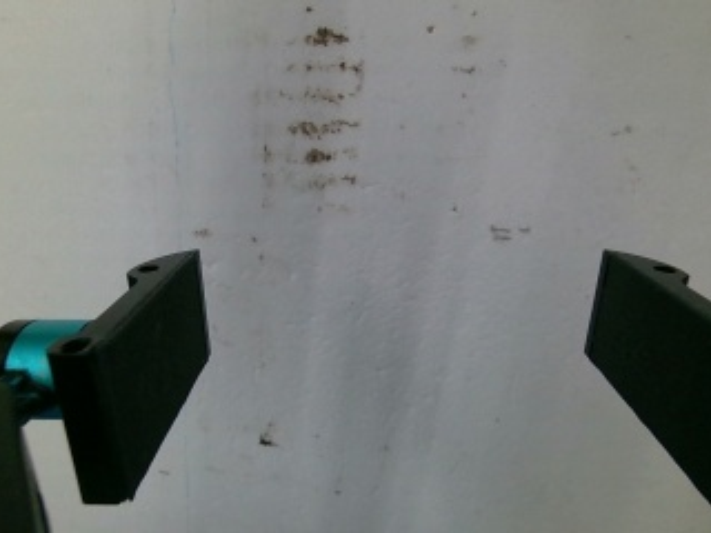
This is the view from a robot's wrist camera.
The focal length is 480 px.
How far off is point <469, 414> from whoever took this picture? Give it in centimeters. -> 21.6 centimeters
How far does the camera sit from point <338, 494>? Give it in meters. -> 0.233 meters
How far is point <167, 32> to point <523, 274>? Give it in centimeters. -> 17.3 centimeters
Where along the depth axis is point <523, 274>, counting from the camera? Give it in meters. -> 0.199 meters
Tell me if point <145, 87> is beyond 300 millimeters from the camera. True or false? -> False
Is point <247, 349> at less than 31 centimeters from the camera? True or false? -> True
